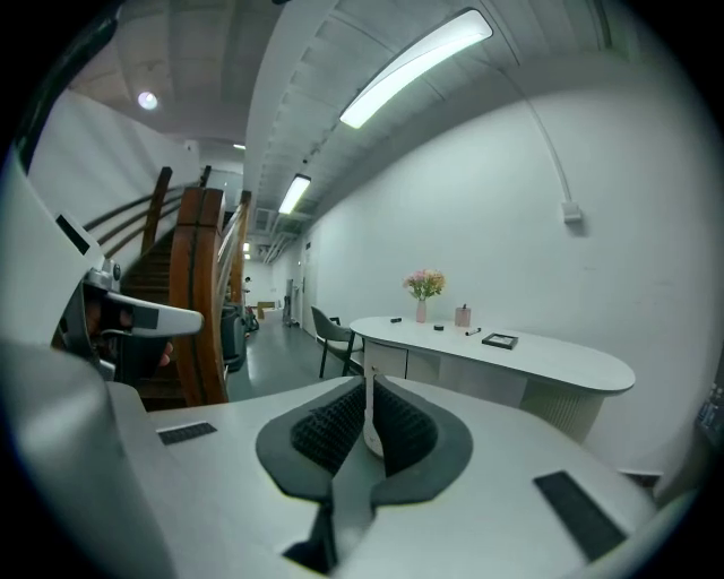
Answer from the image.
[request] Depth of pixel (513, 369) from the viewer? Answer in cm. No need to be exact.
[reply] 36 centimetres
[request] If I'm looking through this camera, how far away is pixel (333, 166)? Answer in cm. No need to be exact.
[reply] 232 centimetres
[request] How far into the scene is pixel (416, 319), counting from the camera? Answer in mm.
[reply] 1028 millimetres
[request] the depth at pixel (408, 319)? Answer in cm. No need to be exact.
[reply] 110 centimetres
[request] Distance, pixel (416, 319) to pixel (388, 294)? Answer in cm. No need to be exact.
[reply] 58 centimetres
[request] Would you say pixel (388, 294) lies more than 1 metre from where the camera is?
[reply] yes
